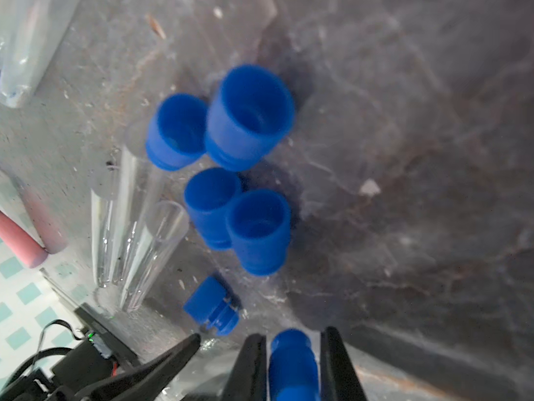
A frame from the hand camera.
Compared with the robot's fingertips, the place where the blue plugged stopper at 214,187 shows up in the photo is higher.
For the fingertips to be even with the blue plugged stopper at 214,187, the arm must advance 0.6 inches.
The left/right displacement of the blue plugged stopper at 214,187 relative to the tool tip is 0.8 inches left.
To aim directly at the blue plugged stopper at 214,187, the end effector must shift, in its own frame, up.
